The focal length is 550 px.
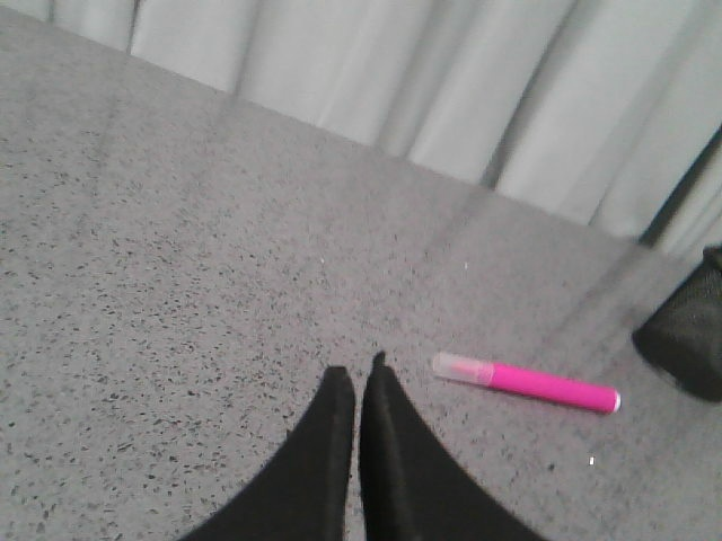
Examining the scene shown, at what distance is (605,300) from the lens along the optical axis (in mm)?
518

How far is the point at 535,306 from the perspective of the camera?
456 mm

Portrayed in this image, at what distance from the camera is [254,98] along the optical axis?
606mm

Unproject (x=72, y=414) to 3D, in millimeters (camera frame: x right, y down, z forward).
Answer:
(-116, 67, 226)

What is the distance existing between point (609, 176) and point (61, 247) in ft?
1.919

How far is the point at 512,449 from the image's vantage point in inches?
12.17

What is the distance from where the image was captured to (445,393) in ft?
1.067

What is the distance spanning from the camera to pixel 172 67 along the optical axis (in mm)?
556

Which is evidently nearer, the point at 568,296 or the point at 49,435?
the point at 49,435

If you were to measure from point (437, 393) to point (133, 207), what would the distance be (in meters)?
0.218

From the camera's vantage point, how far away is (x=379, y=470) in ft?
0.276

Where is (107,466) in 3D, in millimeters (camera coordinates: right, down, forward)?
(-97, 83, 215)

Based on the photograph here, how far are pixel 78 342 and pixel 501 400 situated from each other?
236 millimetres

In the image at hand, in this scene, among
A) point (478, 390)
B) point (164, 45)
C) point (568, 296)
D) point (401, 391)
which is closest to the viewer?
point (401, 391)

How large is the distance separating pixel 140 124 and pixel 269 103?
18.9cm

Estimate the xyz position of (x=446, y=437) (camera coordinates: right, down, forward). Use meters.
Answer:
(0.045, 0.101, 0.297)

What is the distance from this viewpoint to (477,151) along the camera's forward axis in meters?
0.633

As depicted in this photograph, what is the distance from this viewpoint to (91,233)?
1.040ft

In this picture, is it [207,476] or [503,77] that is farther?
[503,77]

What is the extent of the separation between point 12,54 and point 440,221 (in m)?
0.384

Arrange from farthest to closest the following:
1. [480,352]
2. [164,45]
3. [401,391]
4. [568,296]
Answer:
[164,45] → [568,296] → [480,352] → [401,391]

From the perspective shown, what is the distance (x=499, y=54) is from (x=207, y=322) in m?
0.421

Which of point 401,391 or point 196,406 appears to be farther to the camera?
point 196,406
